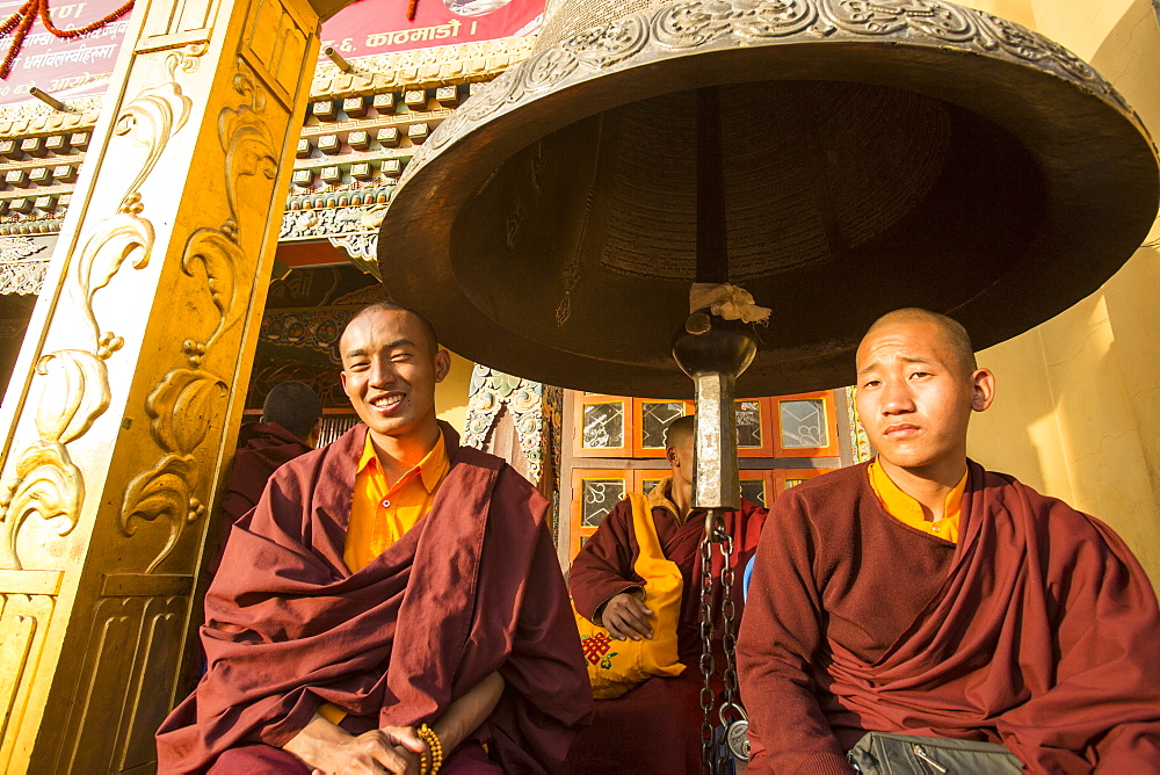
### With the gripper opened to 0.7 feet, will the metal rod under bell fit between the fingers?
yes

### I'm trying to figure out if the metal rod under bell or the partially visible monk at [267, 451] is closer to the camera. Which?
the metal rod under bell

